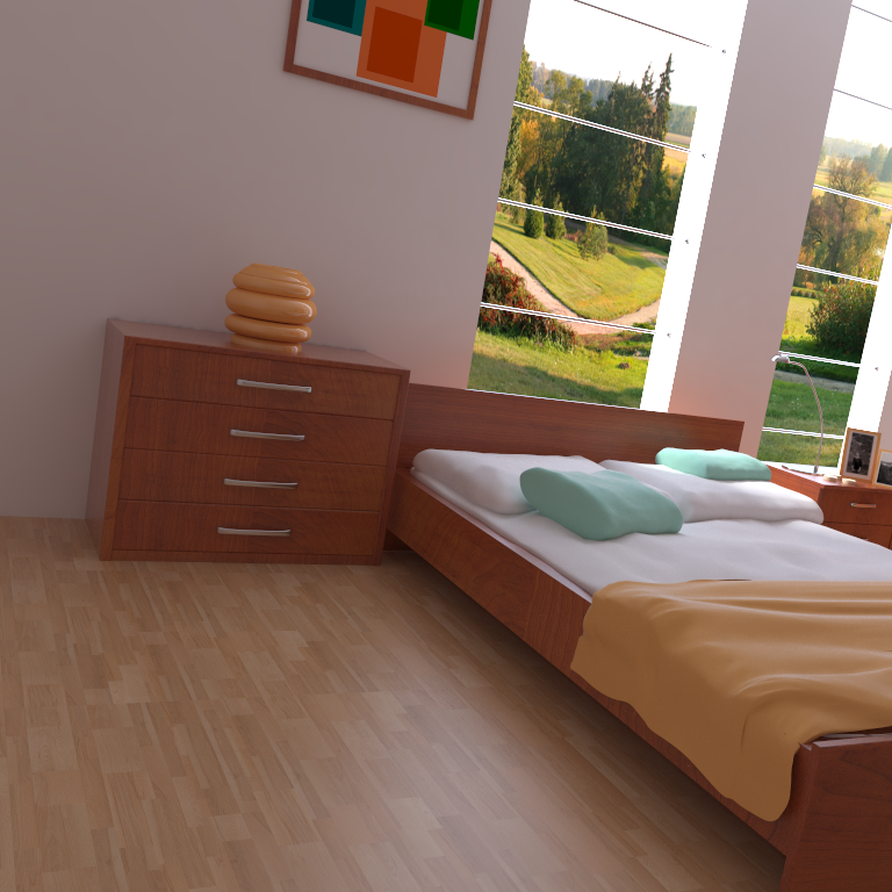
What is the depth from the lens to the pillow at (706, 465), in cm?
366.6
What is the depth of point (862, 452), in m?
3.885
